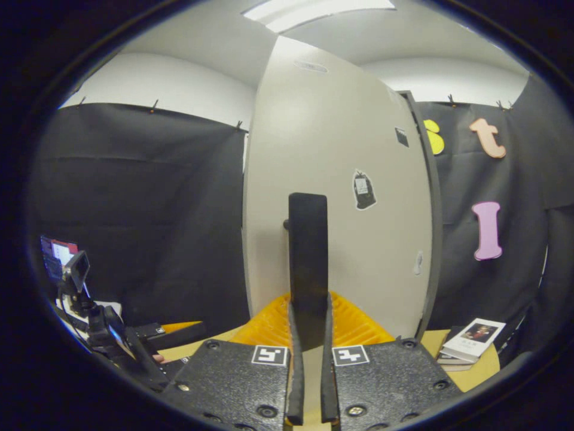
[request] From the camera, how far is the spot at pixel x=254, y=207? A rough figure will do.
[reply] 14 centimeters
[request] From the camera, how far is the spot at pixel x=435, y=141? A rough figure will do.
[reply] 64 centimeters
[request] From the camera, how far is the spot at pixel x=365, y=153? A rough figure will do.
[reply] 21 centimeters
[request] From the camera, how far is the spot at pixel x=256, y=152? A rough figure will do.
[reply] 15 centimeters
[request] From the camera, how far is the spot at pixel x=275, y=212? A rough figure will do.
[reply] 15 centimeters
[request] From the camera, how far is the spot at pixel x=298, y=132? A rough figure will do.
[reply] 16 centimeters
